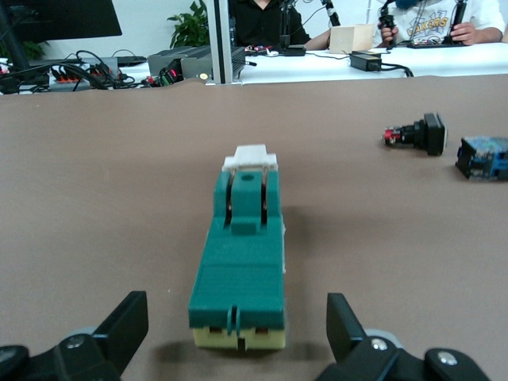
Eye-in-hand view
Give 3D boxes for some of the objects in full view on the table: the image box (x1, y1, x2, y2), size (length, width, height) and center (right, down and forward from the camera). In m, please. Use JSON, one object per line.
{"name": "blue electronic component", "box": [189, 145, 286, 349], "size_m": [0.128, 0.042, 0.051], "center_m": [-0.005, 0.025, 0.188]}

